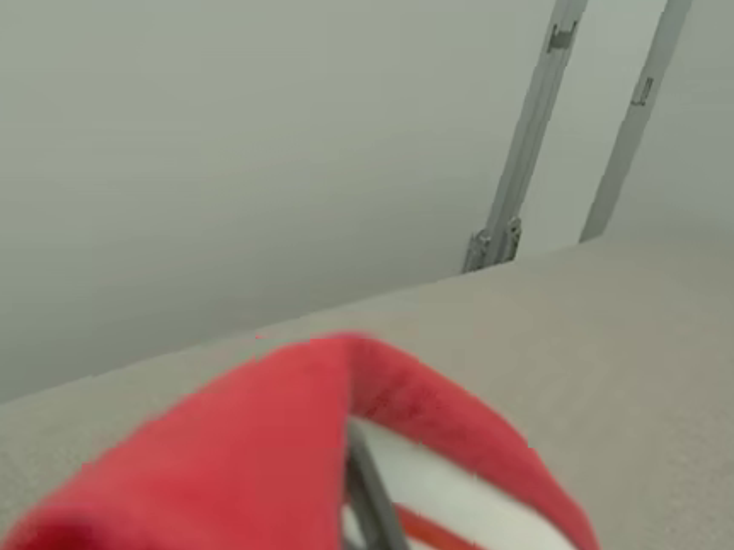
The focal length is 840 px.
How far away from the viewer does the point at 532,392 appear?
513 mm

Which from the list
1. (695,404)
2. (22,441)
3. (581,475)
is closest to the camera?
(22,441)

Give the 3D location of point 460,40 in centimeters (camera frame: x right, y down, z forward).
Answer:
(10.5, -26.9, 102.8)

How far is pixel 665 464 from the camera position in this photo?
46.9 cm

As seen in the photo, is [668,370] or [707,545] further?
[668,370]

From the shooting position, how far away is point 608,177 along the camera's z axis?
1197 mm

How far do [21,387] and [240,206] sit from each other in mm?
290

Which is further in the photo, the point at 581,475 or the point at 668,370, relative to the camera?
the point at 668,370

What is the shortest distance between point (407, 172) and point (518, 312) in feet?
1.550

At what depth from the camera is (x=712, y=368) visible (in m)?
0.598

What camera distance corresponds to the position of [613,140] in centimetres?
118.2

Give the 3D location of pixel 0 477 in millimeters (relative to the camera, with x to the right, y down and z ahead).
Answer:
(-171, 93, 367)

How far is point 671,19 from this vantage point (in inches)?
42.98

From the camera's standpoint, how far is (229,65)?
0.796 m

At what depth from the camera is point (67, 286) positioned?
77.0cm

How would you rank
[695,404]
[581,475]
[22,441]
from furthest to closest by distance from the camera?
[695,404], [581,475], [22,441]

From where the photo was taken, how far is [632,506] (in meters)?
0.426

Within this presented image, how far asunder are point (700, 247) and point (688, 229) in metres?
0.226

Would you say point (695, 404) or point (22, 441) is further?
point (695, 404)

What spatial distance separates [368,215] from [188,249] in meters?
0.273

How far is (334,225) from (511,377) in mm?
518

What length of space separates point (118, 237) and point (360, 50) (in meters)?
0.324

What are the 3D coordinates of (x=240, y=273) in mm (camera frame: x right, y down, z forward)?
(-143, -1, 934)
